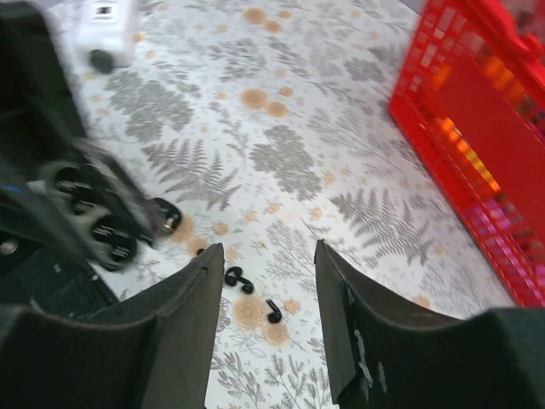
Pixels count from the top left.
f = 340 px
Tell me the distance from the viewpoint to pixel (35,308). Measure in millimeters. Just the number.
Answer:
409
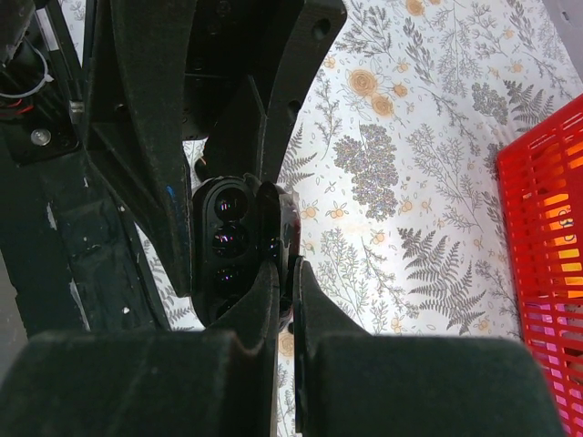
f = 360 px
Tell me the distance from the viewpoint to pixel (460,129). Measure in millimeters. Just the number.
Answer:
506
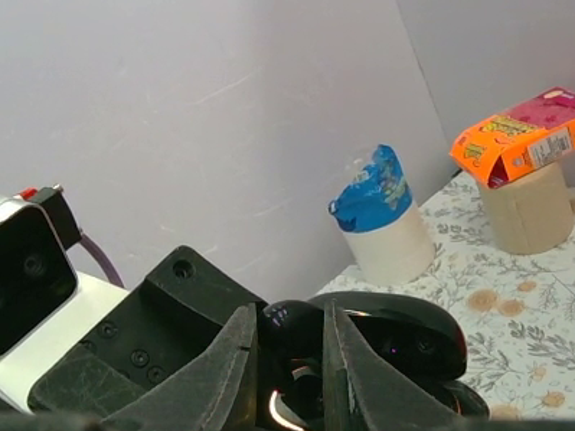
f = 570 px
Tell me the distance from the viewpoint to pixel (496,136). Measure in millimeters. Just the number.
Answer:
709
